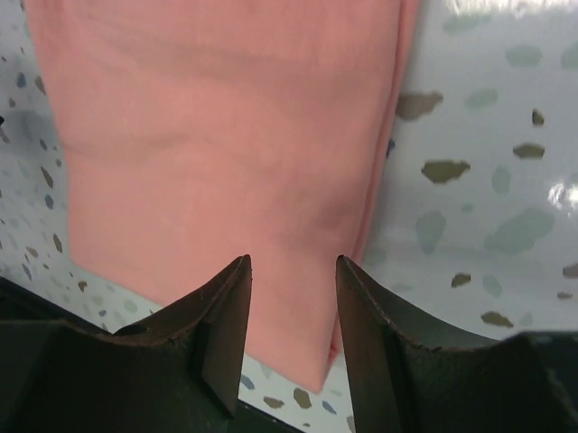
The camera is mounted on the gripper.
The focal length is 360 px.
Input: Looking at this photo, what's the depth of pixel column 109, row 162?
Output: 23.7 cm
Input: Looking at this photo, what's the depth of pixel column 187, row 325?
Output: 7.8 cm
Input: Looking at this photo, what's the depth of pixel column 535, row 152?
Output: 13.5 cm
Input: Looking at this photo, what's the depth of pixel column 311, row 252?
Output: 18.8 cm
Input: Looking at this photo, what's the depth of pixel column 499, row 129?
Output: 13.8 cm
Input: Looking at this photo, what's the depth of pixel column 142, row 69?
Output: 19.5 cm
